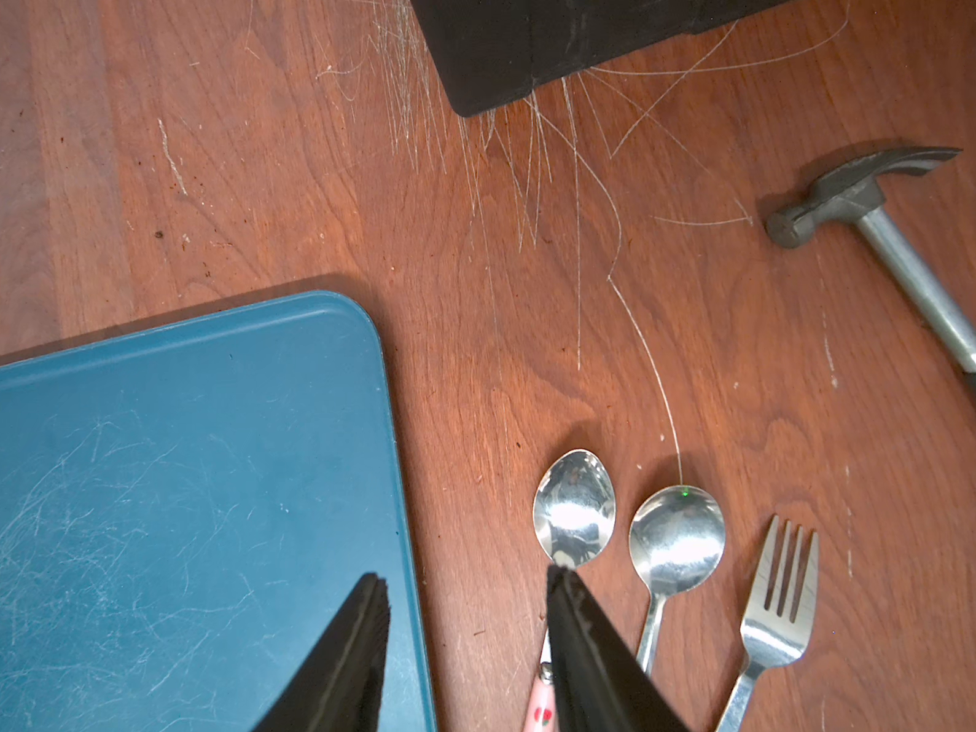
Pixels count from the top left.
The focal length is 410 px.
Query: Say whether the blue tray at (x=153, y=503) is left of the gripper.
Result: yes
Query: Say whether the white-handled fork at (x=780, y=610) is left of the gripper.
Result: no
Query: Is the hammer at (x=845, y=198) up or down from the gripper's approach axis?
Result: up
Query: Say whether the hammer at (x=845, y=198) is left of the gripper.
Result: no
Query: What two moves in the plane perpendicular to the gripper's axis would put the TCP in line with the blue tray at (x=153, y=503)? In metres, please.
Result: left: 0.180 metres and down: 0.082 metres
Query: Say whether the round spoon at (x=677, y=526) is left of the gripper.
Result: no
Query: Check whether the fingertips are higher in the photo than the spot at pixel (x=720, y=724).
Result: yes
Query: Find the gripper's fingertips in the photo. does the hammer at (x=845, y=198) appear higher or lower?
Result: higher
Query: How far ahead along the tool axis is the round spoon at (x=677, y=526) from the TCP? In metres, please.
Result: 0.064 metres
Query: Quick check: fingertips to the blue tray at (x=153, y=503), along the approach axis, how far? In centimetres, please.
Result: 11.1 centimetres
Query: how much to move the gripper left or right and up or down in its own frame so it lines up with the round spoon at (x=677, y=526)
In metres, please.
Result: right: 0.085 metres and down: 0.047 metres
